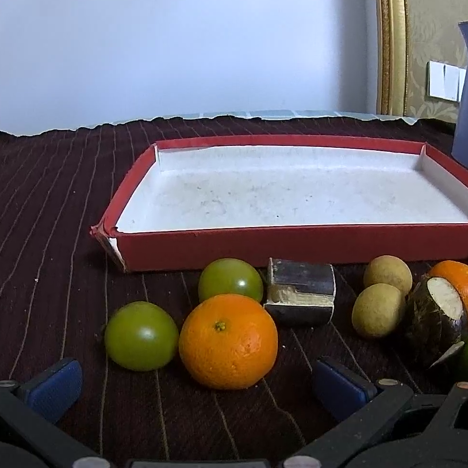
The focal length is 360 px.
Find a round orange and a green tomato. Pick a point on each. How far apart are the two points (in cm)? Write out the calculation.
Round orange: at (228, 340), depth ≈ 14.0 cm
Green tomato: at (141, 335), depth ≈ 15.3 cm
Offset in the image plane ≈ 3.6 cm
Depth offset = 15.3 - 14.0 = 1.3 cm
Total distance = √(offset in the image plane² + depth offset²) = √(3.6² + 1.3²) = 3.8 cm
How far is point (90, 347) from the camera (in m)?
0.180
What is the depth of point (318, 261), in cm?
21.5
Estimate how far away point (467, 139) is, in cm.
36.6
